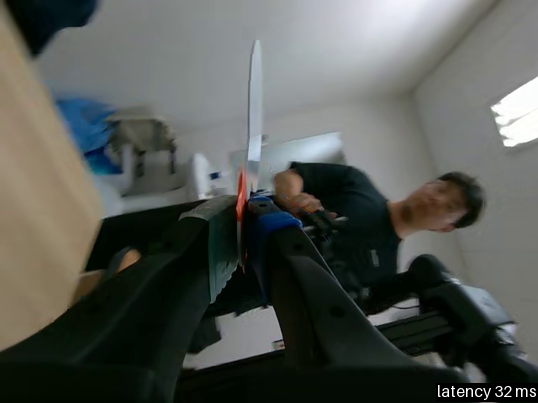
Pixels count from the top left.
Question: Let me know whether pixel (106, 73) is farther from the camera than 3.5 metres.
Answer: No

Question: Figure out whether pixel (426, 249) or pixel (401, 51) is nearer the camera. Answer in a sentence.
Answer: Depth-wise, of pixel (401, 51) and pixel (426, 249), the nearer is pixel (401, 51).

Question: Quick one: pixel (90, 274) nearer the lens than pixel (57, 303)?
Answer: No

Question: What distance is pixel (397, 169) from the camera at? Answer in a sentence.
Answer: The range from the camera to pixel (397, 169) is 2.48 metres.

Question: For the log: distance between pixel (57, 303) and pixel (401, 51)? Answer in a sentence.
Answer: Measured in 3D, the distance from pixel (57, 303) to pixel (401, 51) is 2.04 metres.

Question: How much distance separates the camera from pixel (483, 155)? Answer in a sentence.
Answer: The z-distance from the camera to pixel (483, 155) is 1.92 metres.

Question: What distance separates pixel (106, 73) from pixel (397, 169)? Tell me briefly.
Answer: Straight-line distance, pixel (106, 73) to pixel (397, 169): 2.01 metres.

